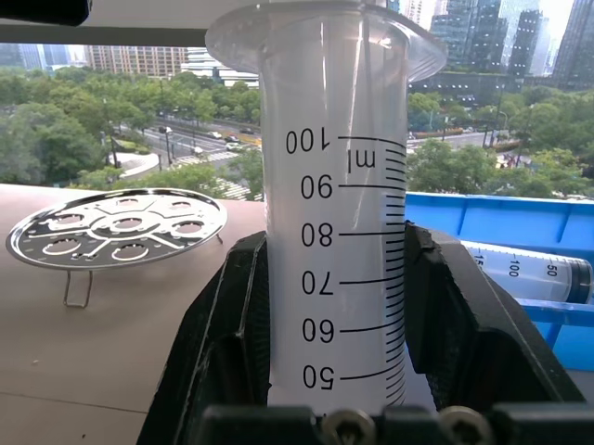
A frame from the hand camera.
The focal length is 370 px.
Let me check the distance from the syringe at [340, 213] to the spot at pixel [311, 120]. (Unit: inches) Roughly 0.8 inches
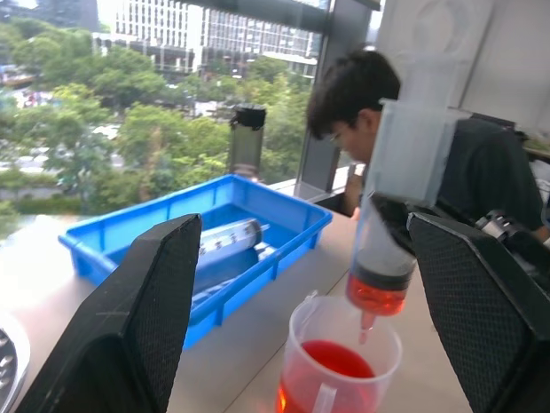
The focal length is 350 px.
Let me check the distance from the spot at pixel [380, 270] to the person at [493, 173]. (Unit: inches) Roughly 29.5 inches
